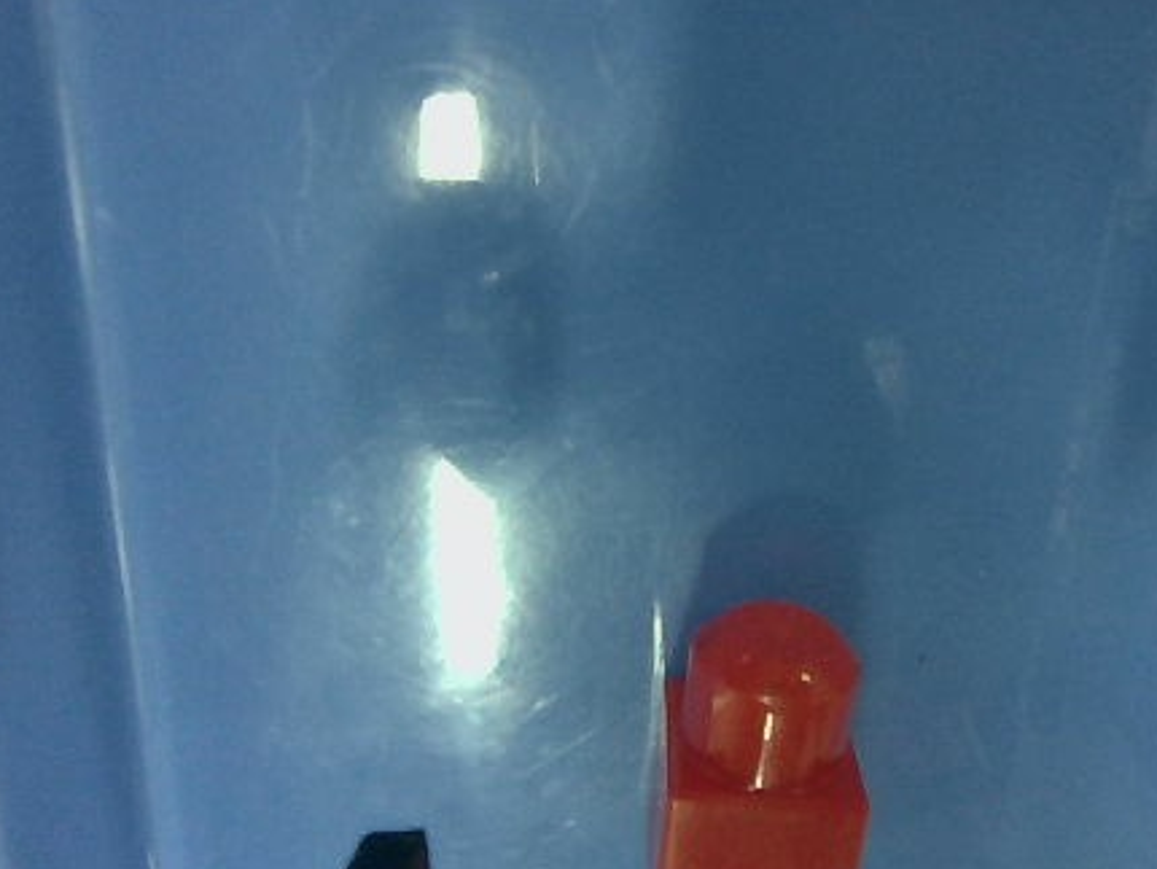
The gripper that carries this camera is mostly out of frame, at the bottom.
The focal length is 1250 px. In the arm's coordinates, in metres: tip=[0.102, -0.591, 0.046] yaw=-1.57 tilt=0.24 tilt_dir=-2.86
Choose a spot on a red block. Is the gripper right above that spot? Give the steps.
Red block: pixel (762, 843)
Going straight down, the gripper lands at: (778, 728)
Offset right in the image ≈ -0.002 m
Offset up in the image ≈ -0.018 m
Image right, in the arm's axes = (cos(yaw), sin(yaw)) = (cos(-1.57), sin(-1.57)) = (0.001, -1.000)
Image up, in the arm's axes = (-sin(yaw), cos(yaw)) = (1.000, 0.001)
Move = offset right * image right + offset up * image up = -0.002 * (0.001, -1.000) + (-0.018) * (1.000, 0.001) = (-0.018, 0.002) m
Target = tip + move = (0.102, -0.591) + (-0.018, 0.002) = (0.084, -0.589) m
Distance to move = sqrt((-0.018)^2 + 0.002^2) = 0.018 m
Lined up (within 0.02 m)? 0.018 < 0.02, so yes
